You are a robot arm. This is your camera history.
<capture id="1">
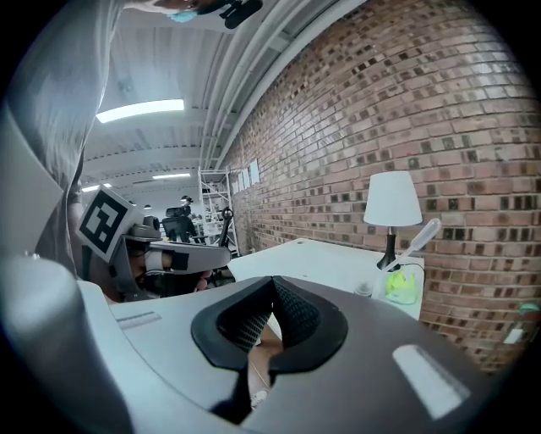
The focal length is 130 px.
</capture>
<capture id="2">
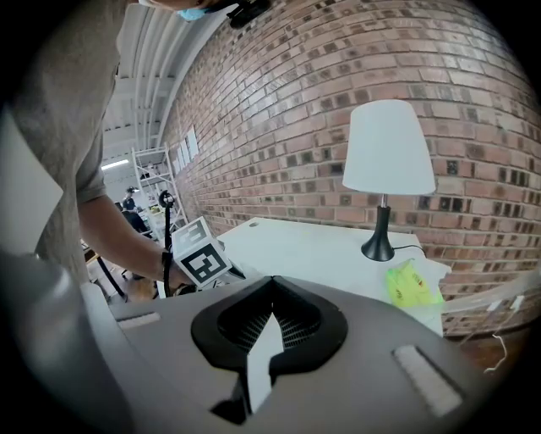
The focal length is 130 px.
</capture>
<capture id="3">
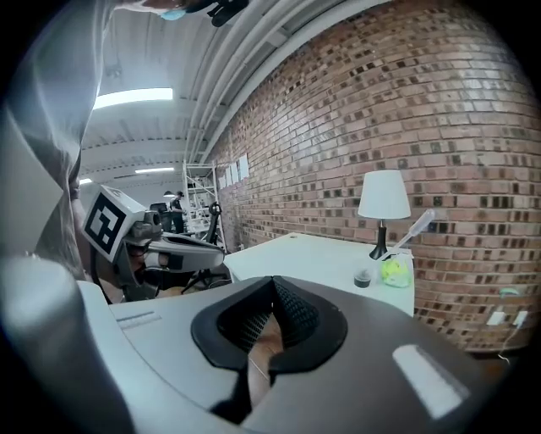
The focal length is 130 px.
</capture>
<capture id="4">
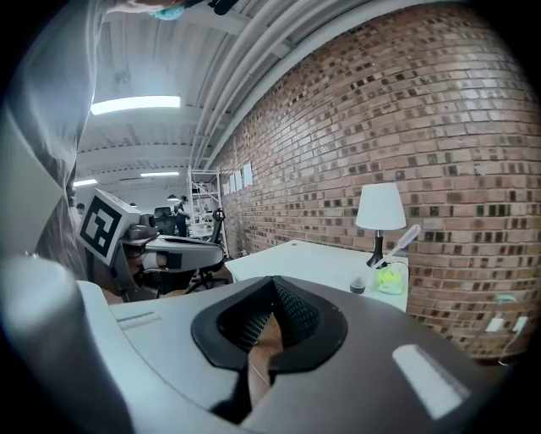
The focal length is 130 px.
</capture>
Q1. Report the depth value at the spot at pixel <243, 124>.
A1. 62.9 in

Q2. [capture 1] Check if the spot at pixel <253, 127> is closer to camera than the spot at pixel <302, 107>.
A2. no

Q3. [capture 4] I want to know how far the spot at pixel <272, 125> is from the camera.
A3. 44.8 in

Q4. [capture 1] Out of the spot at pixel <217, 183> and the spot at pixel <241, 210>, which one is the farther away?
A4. the spot at pixel <217, 183>

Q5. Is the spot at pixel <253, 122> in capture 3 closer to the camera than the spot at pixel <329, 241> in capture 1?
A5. no

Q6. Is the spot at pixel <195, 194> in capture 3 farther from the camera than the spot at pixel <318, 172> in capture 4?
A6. yes

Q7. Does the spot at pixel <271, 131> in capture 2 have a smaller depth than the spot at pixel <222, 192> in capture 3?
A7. yes

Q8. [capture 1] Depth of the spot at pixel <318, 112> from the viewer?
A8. 27.5 in

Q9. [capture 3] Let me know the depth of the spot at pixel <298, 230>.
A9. 39.7 in

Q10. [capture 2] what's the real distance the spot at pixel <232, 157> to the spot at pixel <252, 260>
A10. 26.1 in

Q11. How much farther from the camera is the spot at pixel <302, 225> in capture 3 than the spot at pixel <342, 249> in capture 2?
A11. 24.4 in

